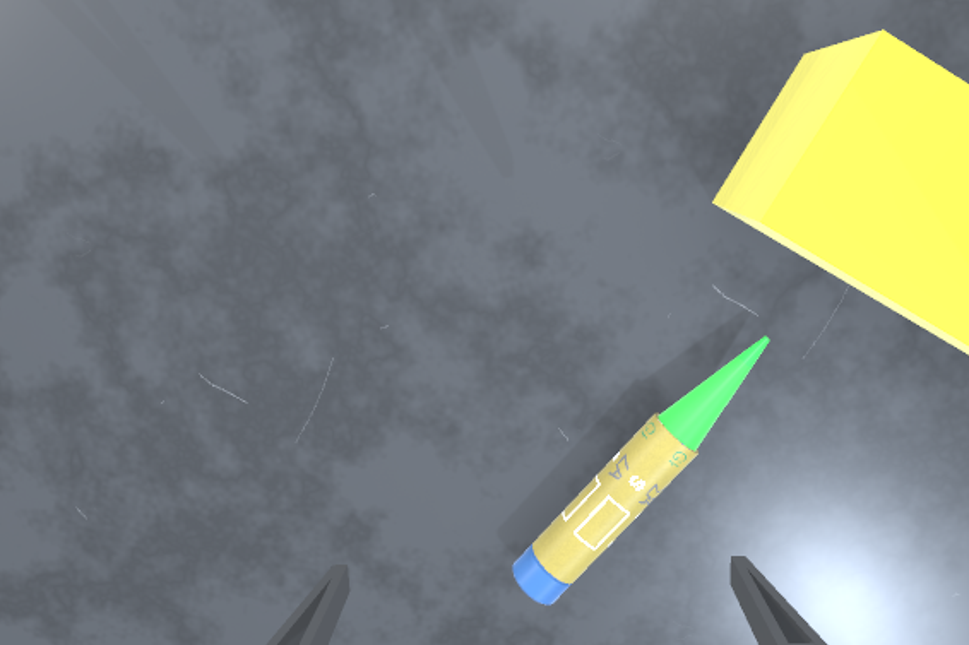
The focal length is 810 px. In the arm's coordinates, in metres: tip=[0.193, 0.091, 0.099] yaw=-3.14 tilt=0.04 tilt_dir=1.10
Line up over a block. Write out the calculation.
Block: pixel (921, 202)
Going straight down, the gripper lands at: (541, 407)
Error right in the picture ~ 0.087 m
Error up in the picture ~ 0.066 m
Picture right, in the arm's axes = (cos(yaw), sin(yaw)) = (cos(-3.14), sin(-3.14)) = (-1.000, -0.002)
Picture up, in the arm's axes = (-sin(yaw), cos(yaw)) = (0.002, -1.000)
Move = error right * picture right + error up * picture up = 0.087 * (-1.000, -0.002) + 0.066 * (0.002, -1.000) = (-0.087, -0.066) m
Goal = tip + move = (0.193, 0.091) + (-0.087, -0.066) = (0.106, 0.025) m
Distance to move = sqrt((-0.087)**2 + (-0.066)**2) = 0.109 m
Lined up already (within 0.02 m)? 0.109 >= 0.02, so no
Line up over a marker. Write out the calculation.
Marker: pixel (627, 485)
Going straight down, the gripper lands at: (541, 407)
Error right in the picture ~ 0.026 m
Error up in the picture ~ -0.019 m
Picture right, in the arm's axes = (cos(yaw), sin(yaw)) = (cos(-3.14), sin(-3.14)) = (-1.000, -0.002)
Picture up, in the arm's axes = (-sin(yaw), cos(yaw)) = (0.002, -1.000)
Move = error right * picture right + error up * picture up = 0.026 * (-1.000, -0.002) + (-0.019) * (0.002, -1.000) = (-0.026, 0.019) m
Goal = tip + move = (0.193, 0.091) + (-0.026, 0.019) = (0.167, 0.110) m
Distance to move = sqrt((-0.026)**2 + 0.019**2) = 0.032 m
Lined up already (within 0.02 m)? 0.032 >= 0.02, so no
